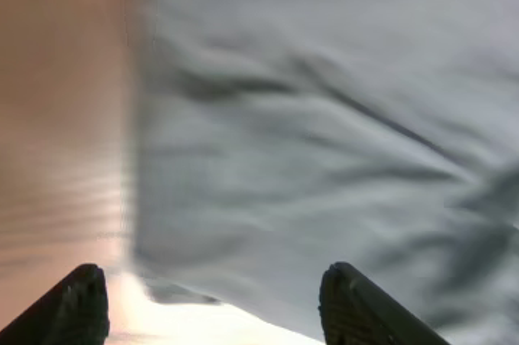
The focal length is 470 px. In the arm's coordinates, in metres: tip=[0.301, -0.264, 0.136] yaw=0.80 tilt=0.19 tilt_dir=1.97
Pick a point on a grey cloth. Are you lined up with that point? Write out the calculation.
Grey cloth: at (406, 97)
Where the gripper would land: (192, 109)
Error right in the picture ≈ 0.110 m
Error up in the picture ≈ 0.006 m
Picture right, in the arm's axes = (cos(yaw), sin(yaw)) = (cos(0.80), sin(0.80)) = (0.697, 0.717)
Picture up, in the arm's axes = (-sin(yaw), cos(yaw)) = (-0.717, 0.697)
Move = error right * picture right + error up * picture up = 0.110 * (0.697, 0.717) + 0.006 * (-0.717, 0.697) = (0.072, 0.083) m
Goal = tip + move = (0.301, -0.264) + (0.072, 0.083) = (0.373, -0.181) m
Distance to move = sqrt(0.072^2 + 0.083^2) = 0.110 m
Lined up (within 0.02 m)? 0.110 >= 0.02, so no
